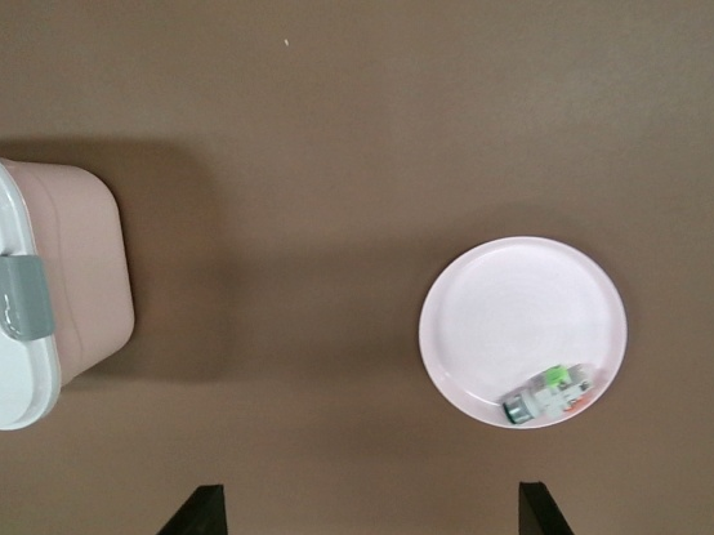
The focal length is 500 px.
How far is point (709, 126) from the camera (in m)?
0.399
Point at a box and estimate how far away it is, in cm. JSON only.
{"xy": [43, 324], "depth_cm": 38.4}
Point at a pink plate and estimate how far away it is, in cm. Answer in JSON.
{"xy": [505, 310], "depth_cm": 46.7}
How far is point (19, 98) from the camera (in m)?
0.494
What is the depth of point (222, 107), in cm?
46.2
